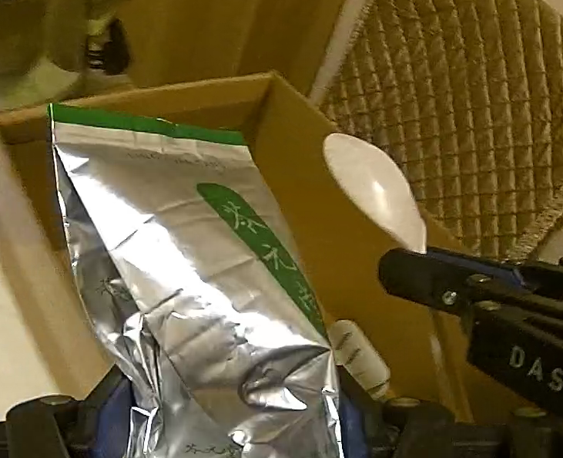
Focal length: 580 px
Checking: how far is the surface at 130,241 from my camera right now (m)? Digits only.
0.130
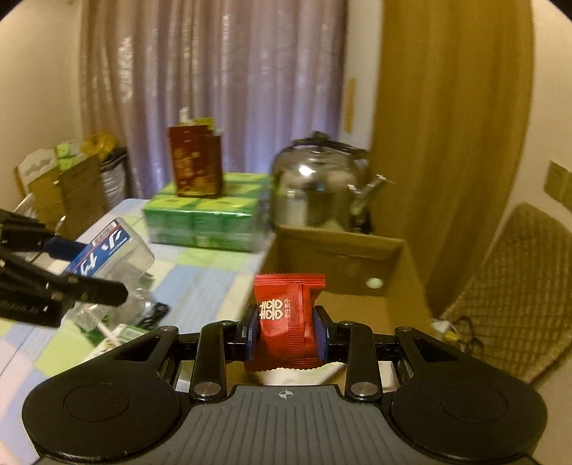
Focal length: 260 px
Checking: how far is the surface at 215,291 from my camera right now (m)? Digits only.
0.474
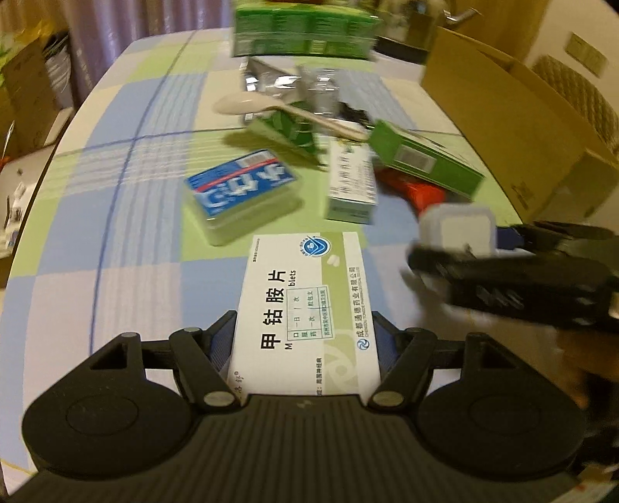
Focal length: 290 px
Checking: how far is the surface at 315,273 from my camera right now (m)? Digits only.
0.138
